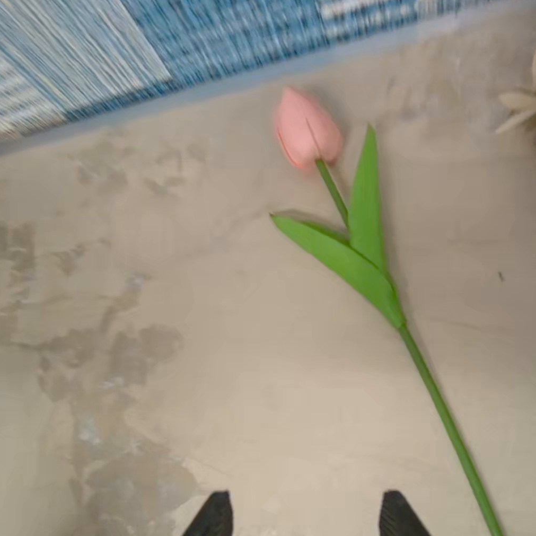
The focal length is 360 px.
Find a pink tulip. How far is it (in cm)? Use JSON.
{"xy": [309, 134], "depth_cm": 21.1}
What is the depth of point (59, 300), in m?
0.285
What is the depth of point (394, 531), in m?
0.081
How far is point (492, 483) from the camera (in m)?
0.169
